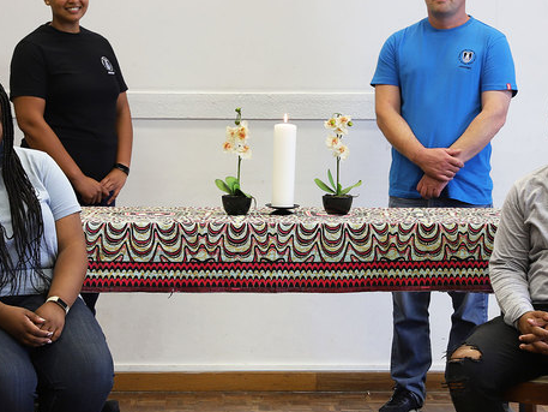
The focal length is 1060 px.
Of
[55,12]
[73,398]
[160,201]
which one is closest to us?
[73,398]

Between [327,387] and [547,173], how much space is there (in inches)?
68.3

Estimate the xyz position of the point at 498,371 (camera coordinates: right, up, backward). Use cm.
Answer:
(55, -41, -262)

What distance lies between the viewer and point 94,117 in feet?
11.7

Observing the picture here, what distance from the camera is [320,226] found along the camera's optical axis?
286 centimetres

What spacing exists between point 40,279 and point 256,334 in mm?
1723

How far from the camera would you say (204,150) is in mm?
4241

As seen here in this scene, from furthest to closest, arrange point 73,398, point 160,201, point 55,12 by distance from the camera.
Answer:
point 160,201 → point 55,12 → point 73,398

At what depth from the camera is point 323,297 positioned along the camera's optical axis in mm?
4299

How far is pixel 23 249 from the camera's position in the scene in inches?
104

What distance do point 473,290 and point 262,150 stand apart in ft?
4.97

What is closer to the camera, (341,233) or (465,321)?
(341,233)

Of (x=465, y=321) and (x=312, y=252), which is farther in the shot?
(x=465, y=321)

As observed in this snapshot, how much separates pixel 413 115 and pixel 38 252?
1488 millimetres

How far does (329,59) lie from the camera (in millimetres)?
4249

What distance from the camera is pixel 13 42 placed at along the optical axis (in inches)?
164

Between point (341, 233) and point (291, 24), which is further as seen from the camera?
point (291, 24)

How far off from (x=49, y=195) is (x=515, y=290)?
3.99ft

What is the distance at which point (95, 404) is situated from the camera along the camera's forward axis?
8.44 feet

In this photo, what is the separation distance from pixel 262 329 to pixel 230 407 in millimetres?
424

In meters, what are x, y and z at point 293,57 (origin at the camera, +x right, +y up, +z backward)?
(0.08, 0.59, -4.24)

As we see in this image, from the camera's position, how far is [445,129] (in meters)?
3.57

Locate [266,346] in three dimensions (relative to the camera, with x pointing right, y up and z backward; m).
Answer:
(-0.03, -0.57, -4.30)
